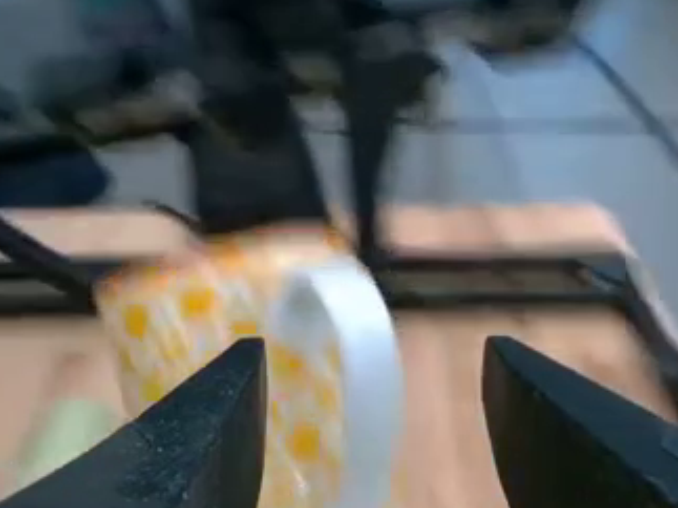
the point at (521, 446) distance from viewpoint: 9 cm
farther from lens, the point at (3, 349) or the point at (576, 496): The point at (3, 349)
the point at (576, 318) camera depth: 65 cm
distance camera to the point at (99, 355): 61 cm
